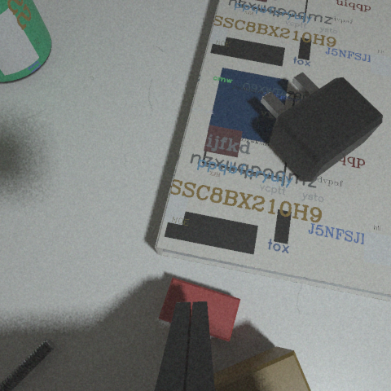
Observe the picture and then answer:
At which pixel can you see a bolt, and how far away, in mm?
(26, 367), 156 mm

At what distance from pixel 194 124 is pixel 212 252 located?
7.0 centimetres

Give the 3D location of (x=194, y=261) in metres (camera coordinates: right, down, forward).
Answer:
(0.000, 0.034, 0.179)

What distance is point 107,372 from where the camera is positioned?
16.1 centimetres

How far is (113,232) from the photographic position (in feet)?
0.607

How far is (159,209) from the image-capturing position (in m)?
0.189

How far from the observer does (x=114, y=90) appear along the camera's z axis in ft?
0.713

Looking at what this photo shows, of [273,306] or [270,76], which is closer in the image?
[273,306]

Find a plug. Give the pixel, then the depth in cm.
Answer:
[320,124], 15.8 cm

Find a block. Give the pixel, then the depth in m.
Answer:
(216, 306), 0.160 m

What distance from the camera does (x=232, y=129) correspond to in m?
0.186

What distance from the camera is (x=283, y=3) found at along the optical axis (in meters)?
0.220

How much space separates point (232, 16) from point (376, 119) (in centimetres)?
11.3

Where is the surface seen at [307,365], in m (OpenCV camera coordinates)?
(0.053, 0.080, 0.161)

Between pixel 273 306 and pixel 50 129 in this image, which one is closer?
pixel 273 306

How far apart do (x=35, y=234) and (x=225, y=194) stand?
0.330 ft

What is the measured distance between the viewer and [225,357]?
163 millimetres

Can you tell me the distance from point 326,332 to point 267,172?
84 mm

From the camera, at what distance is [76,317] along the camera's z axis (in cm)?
17.0

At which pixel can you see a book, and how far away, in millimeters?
[347,203], 171 millimeters
